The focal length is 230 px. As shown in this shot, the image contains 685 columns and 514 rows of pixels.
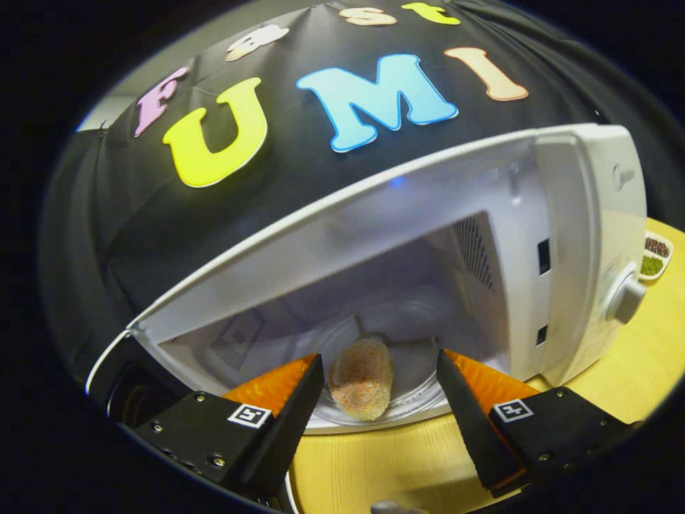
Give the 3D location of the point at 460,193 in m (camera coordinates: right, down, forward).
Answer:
(0.047, -0.030, 0.081)

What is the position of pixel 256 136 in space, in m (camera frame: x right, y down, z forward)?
(-0.222, -0.329, 0.459)

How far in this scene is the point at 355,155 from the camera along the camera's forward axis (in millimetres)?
473

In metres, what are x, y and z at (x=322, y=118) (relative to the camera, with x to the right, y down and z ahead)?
(-0.061, -0.370, 0.451)

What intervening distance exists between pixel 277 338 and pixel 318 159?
424 mm

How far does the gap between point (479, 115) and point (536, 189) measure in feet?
1.832

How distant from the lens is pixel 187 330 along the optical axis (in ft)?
0.393

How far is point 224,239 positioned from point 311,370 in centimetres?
52.3

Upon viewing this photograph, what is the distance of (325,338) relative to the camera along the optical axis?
1.038 ft

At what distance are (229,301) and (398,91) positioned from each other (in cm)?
60.7

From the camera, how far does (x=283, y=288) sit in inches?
3.94

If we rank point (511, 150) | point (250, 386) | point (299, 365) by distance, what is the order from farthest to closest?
point (299, 365) > point (250, 386) > point (511, 150)

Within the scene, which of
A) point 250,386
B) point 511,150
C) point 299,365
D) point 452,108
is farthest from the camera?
point 452,108

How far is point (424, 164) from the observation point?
77mm

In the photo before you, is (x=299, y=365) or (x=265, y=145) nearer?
(x=299, y=365)

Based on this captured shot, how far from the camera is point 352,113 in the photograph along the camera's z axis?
1.453ft

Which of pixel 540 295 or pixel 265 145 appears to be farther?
pixel 265 145

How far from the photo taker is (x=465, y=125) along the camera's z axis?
1.366 ft

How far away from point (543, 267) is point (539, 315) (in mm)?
45

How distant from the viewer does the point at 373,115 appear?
440 millimetres

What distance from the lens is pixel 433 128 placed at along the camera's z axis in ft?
1.420

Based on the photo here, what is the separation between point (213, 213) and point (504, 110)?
0.839 meters
